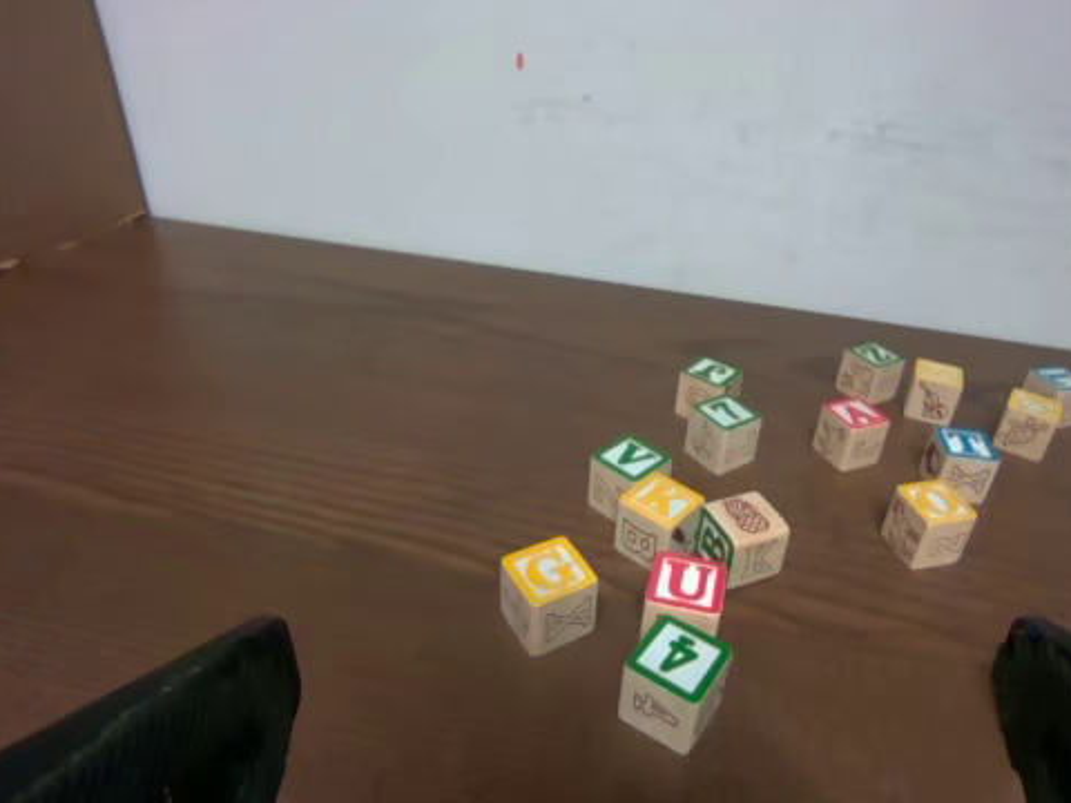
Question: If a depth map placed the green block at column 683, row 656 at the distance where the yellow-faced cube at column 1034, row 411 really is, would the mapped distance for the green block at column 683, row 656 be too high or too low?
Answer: Too high

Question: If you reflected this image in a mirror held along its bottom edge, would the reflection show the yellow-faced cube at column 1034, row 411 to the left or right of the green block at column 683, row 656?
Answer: Right

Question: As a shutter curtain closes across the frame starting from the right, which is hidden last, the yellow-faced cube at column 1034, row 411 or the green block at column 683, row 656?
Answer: The green block

